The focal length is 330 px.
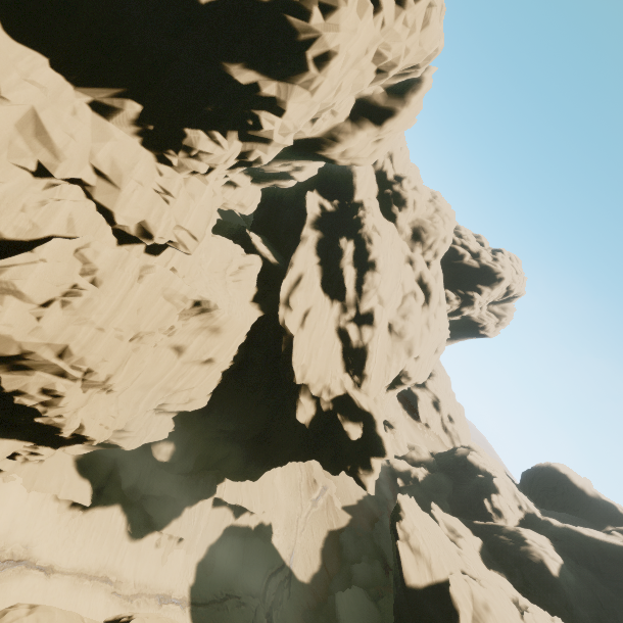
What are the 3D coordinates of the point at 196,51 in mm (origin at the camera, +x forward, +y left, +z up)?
(13957, 4825, 10931)

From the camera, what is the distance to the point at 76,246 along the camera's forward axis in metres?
13.4

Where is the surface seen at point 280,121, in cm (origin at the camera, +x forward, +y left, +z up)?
(1644, 154, 948)

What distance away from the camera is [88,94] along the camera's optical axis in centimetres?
1434

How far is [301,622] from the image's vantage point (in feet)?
123

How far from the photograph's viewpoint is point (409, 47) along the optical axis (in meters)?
17.8

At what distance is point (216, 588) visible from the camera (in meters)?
32.5

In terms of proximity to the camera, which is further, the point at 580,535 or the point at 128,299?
the point at 580,535

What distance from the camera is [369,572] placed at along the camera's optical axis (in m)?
46.5

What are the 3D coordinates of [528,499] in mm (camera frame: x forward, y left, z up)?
(62961, -42363, -36776)

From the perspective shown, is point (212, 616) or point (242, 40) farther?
point (212, 616)

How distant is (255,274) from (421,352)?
22.2 meters

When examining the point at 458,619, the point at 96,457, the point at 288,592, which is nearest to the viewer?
the point at 96,457

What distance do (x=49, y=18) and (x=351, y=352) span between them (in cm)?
2935

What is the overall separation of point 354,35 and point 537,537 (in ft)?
229

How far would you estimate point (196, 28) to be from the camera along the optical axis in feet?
44.2

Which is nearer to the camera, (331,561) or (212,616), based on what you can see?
(212,616)

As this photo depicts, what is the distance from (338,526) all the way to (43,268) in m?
54.8

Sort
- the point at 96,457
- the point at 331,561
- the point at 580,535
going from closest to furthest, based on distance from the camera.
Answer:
1. the point at 96,457
2. the point at 331,561
3. the point at 580,535

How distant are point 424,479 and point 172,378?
196ft

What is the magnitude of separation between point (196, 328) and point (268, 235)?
19.1 meters

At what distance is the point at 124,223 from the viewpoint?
15.0 m

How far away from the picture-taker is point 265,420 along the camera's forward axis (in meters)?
30.9
